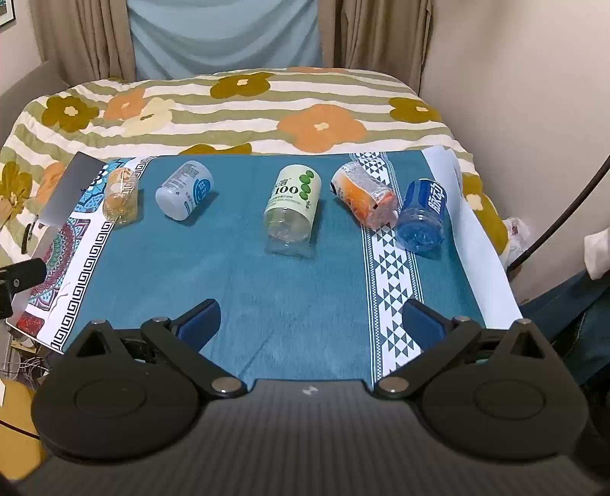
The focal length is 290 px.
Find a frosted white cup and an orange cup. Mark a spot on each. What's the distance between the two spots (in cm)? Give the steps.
Frosted white cup: at (184, 190), depth ≈ 35.3 cm
Orange cup: at (363, 195), depth ≈ 35.1 cm
Offset in the image plane ≈ 23.6 cm
Depth offset = 35.3 - 35.1 = 0.2 cm
Total distance = √(offset in the image plane² + depth offset²) = √(23.6² + 0.2²) = 23.6 cm
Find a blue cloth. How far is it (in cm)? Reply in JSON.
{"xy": [214, 267], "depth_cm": 34.3}
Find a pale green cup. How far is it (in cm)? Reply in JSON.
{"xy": [292, 204], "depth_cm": 32.7}
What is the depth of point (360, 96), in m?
0.97
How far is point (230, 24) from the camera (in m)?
1.17
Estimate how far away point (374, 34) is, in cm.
109.5
